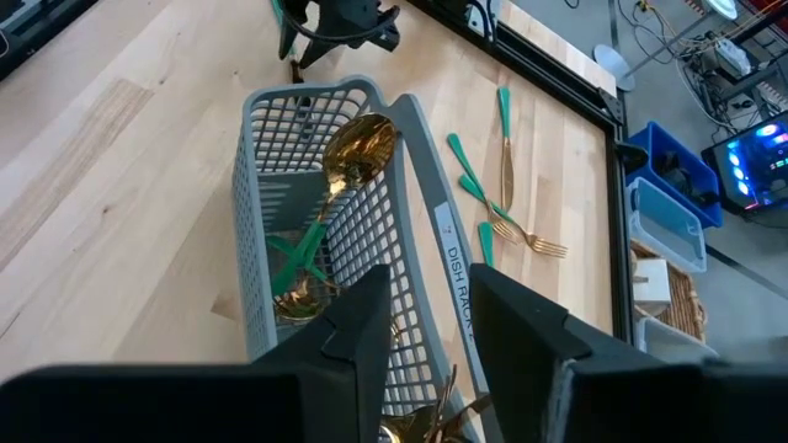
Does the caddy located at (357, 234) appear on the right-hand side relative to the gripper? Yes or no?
no
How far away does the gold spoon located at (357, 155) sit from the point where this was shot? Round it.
I'd say 25cm.
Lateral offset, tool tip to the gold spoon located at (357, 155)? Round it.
Roughly 3cm left.
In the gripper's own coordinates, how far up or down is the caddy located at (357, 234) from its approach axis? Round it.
You'd move 7cm down.
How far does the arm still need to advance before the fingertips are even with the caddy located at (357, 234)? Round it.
21cm along the approach axis.
